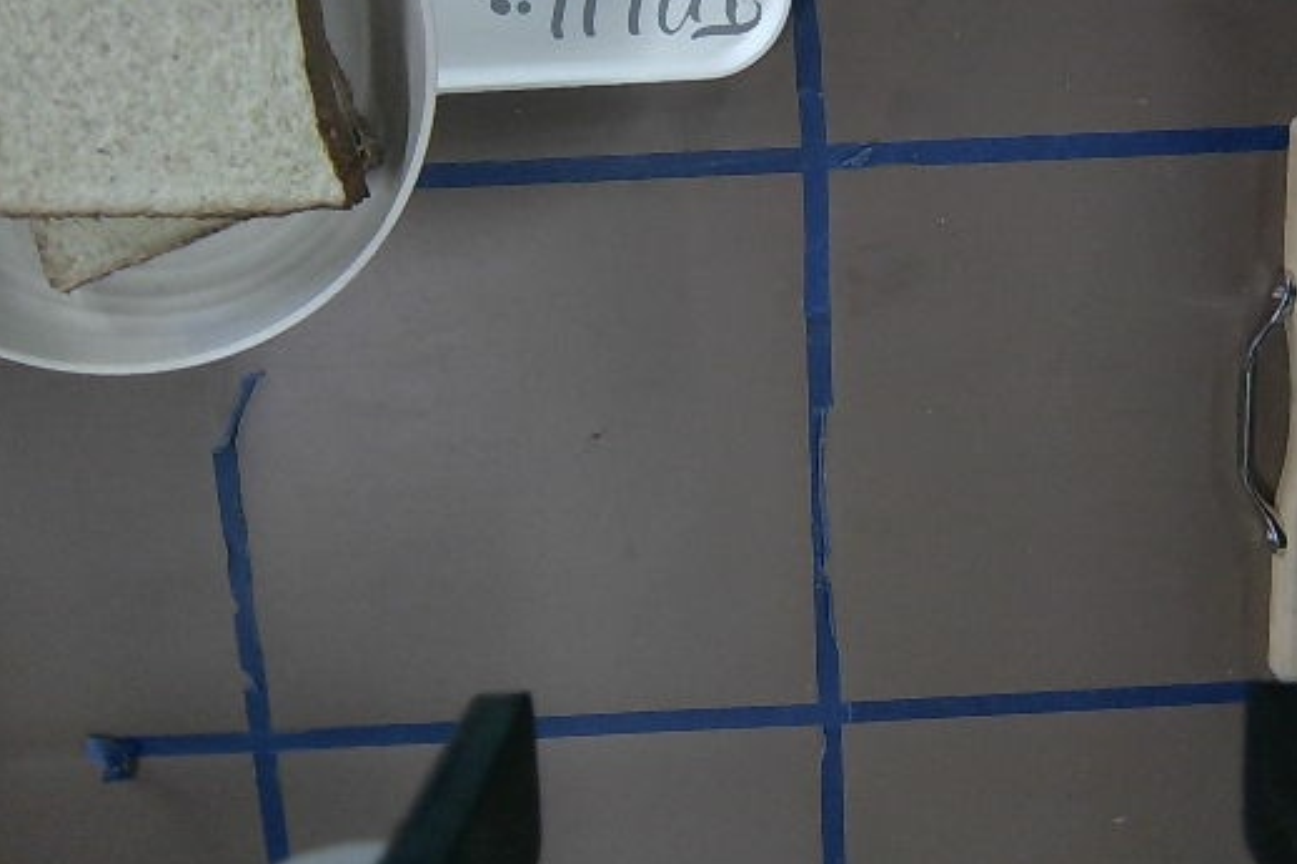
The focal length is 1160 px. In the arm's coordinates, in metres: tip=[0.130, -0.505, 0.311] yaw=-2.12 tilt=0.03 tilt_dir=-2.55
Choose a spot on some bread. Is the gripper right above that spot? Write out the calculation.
Bread: at (158, 53)
Going straight down, the gripper lands at: (810, 341)
Offset right in the picture ~ -0.162 m
Offset up in the picture ~ 0.104 m
Picture right, in the arm's axes = (cos(yaw), sin(yaw)) = (cos(-2.12), sin(-2.12)) = (-0.522, -0.853)
Picture up, in the arm's axes = (-sin(yaw), cos(yaw)) = (0.853, -0.522)
Move = offset right * picture right + offset up * picture up = -0.162 * (-0.522, -0.853) + 0.104 * (0.853, -0.522) = (0.173, 0.084) m
New position = tip + move = (0.130, -0.505) + (0.173, 0.084) = (0.303, -0.421) m
Length of the move = sqrt(0.173**2 + 0.084**2) = 0.192 m
Lined up (within 0.02 m)? 0.192 >= 0.02, so no
